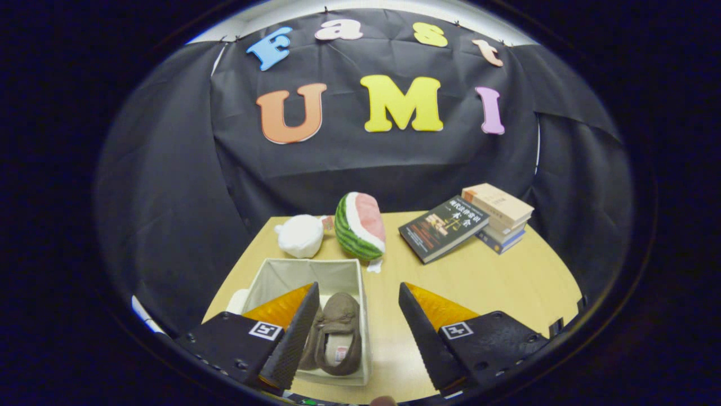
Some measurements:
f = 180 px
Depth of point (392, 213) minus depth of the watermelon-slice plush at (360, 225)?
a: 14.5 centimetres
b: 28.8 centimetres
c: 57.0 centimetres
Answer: b
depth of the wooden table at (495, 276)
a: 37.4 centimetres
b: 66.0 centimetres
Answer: a
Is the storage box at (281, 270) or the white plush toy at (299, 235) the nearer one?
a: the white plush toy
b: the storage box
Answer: b
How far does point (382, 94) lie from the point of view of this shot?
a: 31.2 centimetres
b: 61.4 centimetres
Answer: b
